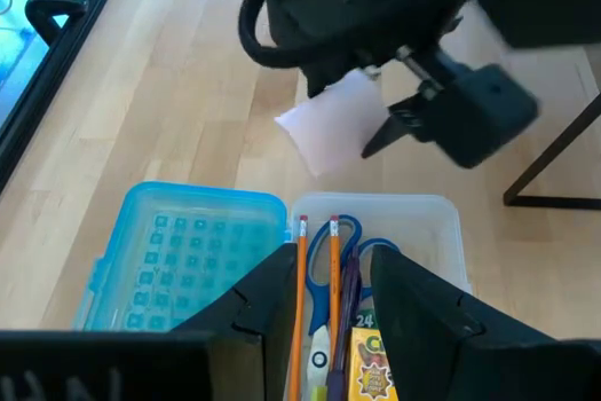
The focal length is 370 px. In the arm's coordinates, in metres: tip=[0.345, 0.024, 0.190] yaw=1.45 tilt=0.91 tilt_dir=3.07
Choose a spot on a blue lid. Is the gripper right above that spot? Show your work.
Blue lid: pixel (196, 233)
Going straight down, the gripper lands at: (333, 360)
Error right in the image ≈ -0.114 m
Error up in the image ≈ 0.105 m
Image right, in the arm's axes = (cos(yaw), sin(yaw)) = (cos(1.45), sin(1.45)) = (0.121, 0.993)
Image up, in the arm's axes = (-sin(yaw), cos(yaw)) = (-0.993, 0.121)
Move = error right * image right + error up * image up = -0.114 * (0.121, 0.993) + 0.105 * (-0.993, 0.121) = (-0.118, -0.100) m
Goal = tip + move = (0.345, 0.024) + (-0.118, -0.100) = (0.227, -0.076) m
Length of the move = sqrt((-0.118)^2 + (-0.100)^2) = 0.155 m
Lined up (within 0.02 m)? 0.155 >= 0.02, so no
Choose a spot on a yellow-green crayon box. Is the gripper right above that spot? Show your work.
Yellow-green crayon box: pixel (365, 383)
Going straight down, the gripper lands at: (333, 360)
Error right in the image ≈ 0.020 m
Error up in the image ≈ -0.016 m
Image right, in the arm's axes = (cos(yaw), sin(yaw)) = (cos(1.45), sin(1.45)) = (0.121, 0.993)
Image up, in the arm's axes = (-sin(yaw), cos(yaw)) = (-0.993, 0.121)
Move = error right * image right + error up * image up = 0.020 * (0.121, 0.993) + (-0.016) * (-0.993, 0.121) = (0.018, 0.018) m
Goal = tip + move = (0.345, 0.024) + (0.018, 0.018) = (0.363, 0.042) m
Length of the move = sqrt(0.018^2 + 0.018^2) = 0.025 m
Lined up (within 0.02 m)? 0.025 >= 0.02, so no
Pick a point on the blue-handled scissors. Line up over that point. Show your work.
Blue-handled scissors: pixel (317, 288)
Going straight down, the gripper lands at: (333, 360)
Error right in the image ≈ -0.010 m
Error up in the image ≈ 0.055 m
Image right, in the arm's axes = (cos(yaw), sin(yaw)) = (cos(1.45), sin(1.45)) = (0.121, 0.993)
Image up, in the arm's axes = (-sin(yaw), cos(yaw)) = (-0.993, 0.121)
Move = error right * image right + error up * image up = -0.010 * (0.121, 0.993) + 0.055 * (-0.993, 0.121) = (-0.056, -0.003) m
Goal = tip + move = (0.345, 0.024) + (-0.056, -0.003) = (0.289, 0.021) m
Length of the move = sqrt((-0.056)^2 + (-0.003)^2) = 0.056 m
Lined up to begin with (within 0.02 m)? 0.056 >= 0.02, so no
